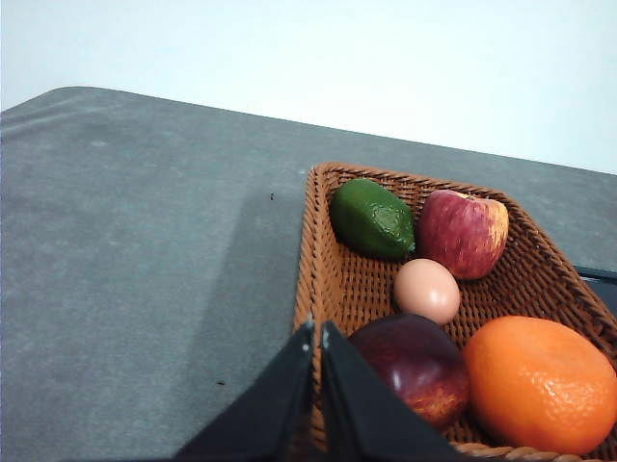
If the red-yellow apple tows the green avocado behind it, which way is the pair heading in the image, right or left? Answer: right
To keep a tool well away from the red-yellow apple, on which side of the green avocado should it wait, left or right in the image? Answer: left
Rotating the picture 90 degrees counterclockwise, which would sit farther left, the green avocado or the dark red fruit seen at 415,365? Answer: the green avocado
With only the camera's flash lighting them and equally reflective surfaces, which should I tell someone will look dimmer, the green avocado or the dark red fruit seen at 415,365? Answer: the green avocado
Which way must the camera pan, left or right, for the dark red fruit seen at 415,365 to arrive at the middle of the frame? Answer: right
If y grows downward from the top of the photo, does the green avocado have a smaller y than the dark red fruit seen at 415,365? Answer: yes
